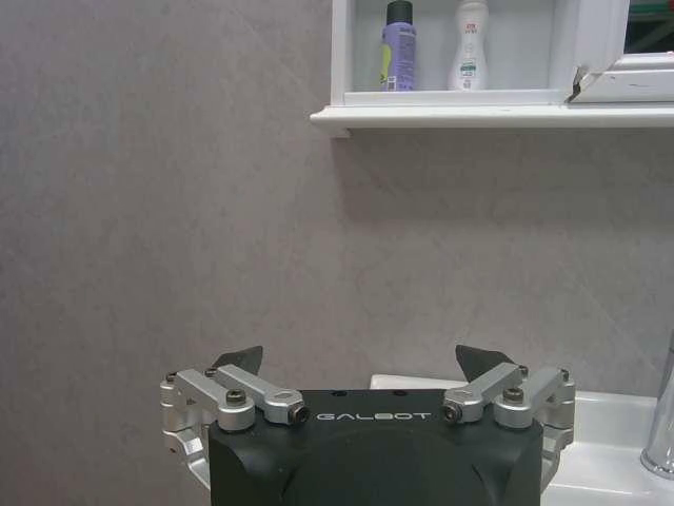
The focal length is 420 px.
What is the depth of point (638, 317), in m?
0.587
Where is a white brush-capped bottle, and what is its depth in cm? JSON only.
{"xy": [469, 69], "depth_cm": 53.3}
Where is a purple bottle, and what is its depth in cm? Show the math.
Position in the image: (398, 39)
Edge pixels: (382, 45), (415, 46)
Apparent span = √((415 - 382)² + (46 - 45)²) = 33 px
Real span ≈ 4.2 cm
Distance from the camera = focal length · real span / apparent span = 420 · 4.2 / 33 = 53.5 cm
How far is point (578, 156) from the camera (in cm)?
57.0
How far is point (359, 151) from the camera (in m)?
0.623
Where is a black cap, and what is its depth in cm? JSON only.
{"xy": [396, 15], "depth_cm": 53.0}
